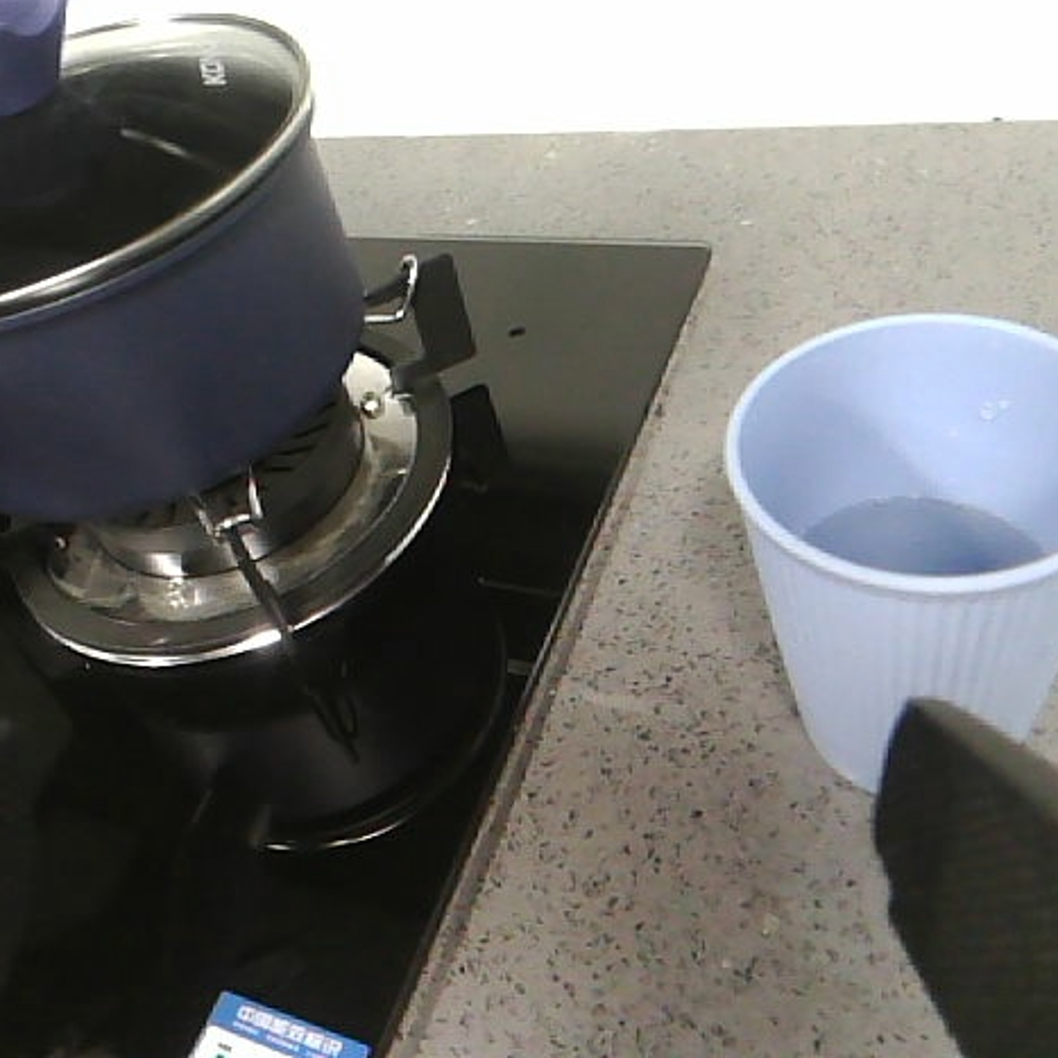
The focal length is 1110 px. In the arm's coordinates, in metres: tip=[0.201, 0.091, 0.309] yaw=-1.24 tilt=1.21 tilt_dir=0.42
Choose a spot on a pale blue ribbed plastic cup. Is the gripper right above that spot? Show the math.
Pale blue ribbed plastic cup: at (943, 538)
Spot straight below the gripper: below the picture
Gap right in the picture ~ 0.097 m
Gap up in the picture ~ 0.137 m
Picture right, in the arm's axes = (cos(yaw), sin(yaw)) = (cos(-1.24), sin(-1.24)) = (0.325, -0.946)
Picture up, in the arm's axes = (-sin(yaw), cos(yaw)) = (0.946, 0.325)
Move = gap right * picture right + gap up * picture up = 0.097 * (0.325, -0.946) + 0.137 * (0.946, 0.325) = (0.161, -0.047) m
New position = tip + move = (0.201, 0.091) + (0.161, -0.047) = (0.362, 0.044) m
Length of the move = sqrt(0.161**2 + (-0.047)**2) = 0.168 m
Lined up (within 0.02 m)? 0.168 >= 0.02, so no
